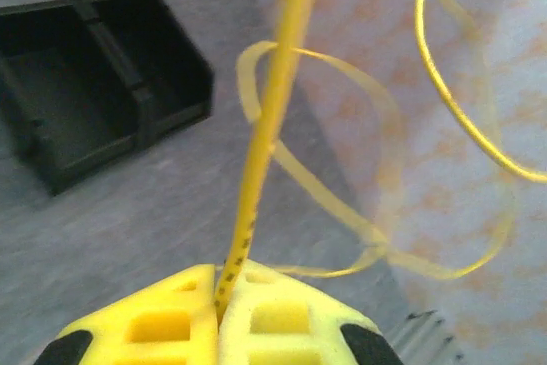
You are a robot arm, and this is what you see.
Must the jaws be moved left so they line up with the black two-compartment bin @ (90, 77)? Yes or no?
yes
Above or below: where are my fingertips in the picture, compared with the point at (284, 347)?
Above.
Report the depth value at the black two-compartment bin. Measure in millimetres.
About 458 millimeters.
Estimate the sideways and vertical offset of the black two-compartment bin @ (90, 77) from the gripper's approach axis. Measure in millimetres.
Left: 161 millimeters; down: 66 millimeters.
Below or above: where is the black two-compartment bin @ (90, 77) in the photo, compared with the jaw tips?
Above.
